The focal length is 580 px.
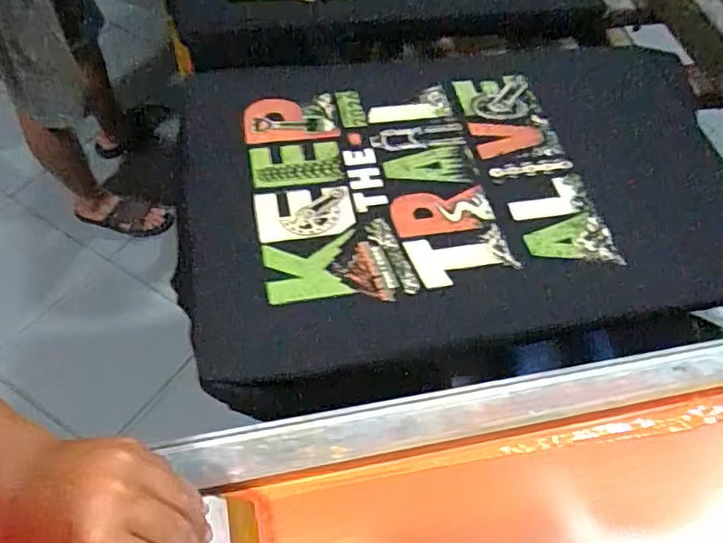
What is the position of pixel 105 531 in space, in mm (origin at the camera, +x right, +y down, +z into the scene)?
(-128, 130, 291)

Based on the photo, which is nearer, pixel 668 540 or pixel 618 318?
pixel 668 540

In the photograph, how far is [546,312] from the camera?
1.773 ft

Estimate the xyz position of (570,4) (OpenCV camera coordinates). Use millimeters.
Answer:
(318, -404, 888)

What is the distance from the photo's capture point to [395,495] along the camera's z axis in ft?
1.432

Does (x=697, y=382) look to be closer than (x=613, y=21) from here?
Yes

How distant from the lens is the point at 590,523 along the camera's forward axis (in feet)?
1.398

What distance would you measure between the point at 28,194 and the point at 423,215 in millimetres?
1523

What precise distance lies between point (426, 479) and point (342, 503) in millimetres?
68

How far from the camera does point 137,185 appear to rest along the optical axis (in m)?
1.690

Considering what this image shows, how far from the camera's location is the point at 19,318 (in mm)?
1676

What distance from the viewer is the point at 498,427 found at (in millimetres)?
442

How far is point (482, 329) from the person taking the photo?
0.526 metres

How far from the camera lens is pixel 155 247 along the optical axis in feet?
5.376

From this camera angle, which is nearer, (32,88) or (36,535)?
(36,535)

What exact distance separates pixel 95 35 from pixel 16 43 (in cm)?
19.4

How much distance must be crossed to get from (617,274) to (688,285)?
0.079 metres

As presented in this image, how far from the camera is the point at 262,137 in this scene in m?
0.648

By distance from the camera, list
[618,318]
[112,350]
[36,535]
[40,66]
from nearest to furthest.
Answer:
[36,535]
[618,318]
[40,66]
[112,350]

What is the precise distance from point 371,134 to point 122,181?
4.088 ft

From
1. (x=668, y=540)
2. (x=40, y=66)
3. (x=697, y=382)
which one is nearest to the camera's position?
(x=668, y=540)

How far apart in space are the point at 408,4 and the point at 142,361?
117.2cm

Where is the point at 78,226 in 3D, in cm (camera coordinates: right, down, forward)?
(-79.6, -12.6, 169.3)
